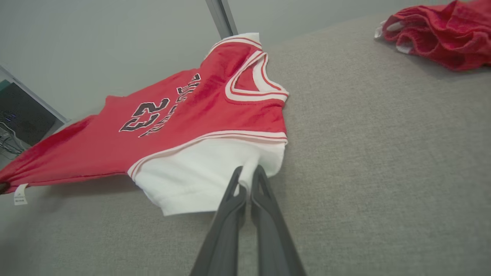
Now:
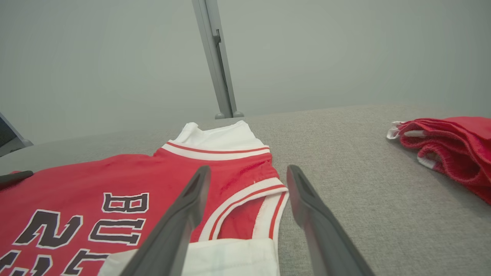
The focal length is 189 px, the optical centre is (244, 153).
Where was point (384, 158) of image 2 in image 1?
[369, 53]
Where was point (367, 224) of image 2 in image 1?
[346, 97]
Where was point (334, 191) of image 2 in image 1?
[324, 83]
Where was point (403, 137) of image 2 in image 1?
[386, 32]
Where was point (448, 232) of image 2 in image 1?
[409, 92]
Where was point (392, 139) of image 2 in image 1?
[378, 38]
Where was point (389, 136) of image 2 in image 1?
[376, 35]
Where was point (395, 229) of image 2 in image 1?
[367, 96]
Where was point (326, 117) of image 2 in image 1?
[324, 33]
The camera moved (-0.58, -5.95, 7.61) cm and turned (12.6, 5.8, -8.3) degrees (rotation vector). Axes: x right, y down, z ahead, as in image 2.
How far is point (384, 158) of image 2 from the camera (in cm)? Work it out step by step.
Match in image 1: (369, 53)
Lens distortion: small
Corrected for the turn = (369, 53) rotated by (-12.6, -5.8, 8.3) degrees = (344, 120)
Shift in x = 344 − 384 = -40 px
Pixels from centre = 344 − 244 = 100 px
Depth = (focal length × move right − pixels from centre × move ahead) / shift = (189 × (-0.58) − 100 × 7.61) / (-40) = (-109.62 − 761) / (-40) = -870.62 / (-40) = 21.8 cm
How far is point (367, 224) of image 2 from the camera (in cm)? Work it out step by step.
Match in image 1: (346, 97)
Lens distortion: small
Corrected for the turn = (346, 97) rotated by (-12.6, -5.8, 8.3) degrees = (323, 154)
Shift in y = 154 − 224 = -70 px
Pixels from centre = 154 − 153 = 1 px
Depth = (focal length × move down − pixels from centre × move ahead) / shift = (189 × (-5.95) − 1 × 7.61) / (-70) = (-1124.55 − 7.61) / (-70) = -1132.16 / (-70) = 16.2 cm
